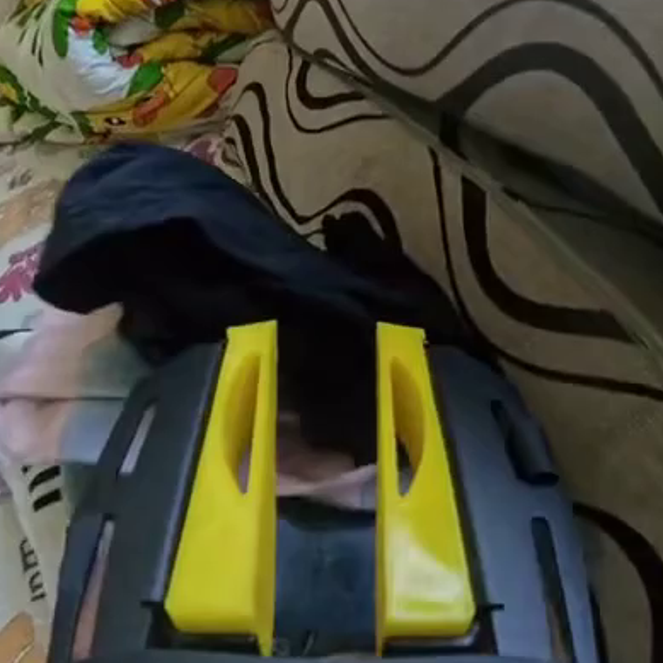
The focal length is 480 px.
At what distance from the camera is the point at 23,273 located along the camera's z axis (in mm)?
696

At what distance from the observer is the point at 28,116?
101.2cm

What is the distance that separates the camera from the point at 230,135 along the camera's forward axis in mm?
840

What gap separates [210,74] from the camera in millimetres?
883

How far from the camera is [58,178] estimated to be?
2.881 feet

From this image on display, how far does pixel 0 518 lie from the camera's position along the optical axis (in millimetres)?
441

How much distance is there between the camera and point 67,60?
0.694 meters

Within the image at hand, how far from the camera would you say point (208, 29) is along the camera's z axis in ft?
2.797

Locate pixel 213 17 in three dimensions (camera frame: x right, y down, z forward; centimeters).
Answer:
(-23.3, -62.6, 82.7)

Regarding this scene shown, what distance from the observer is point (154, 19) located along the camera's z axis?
0.782 m
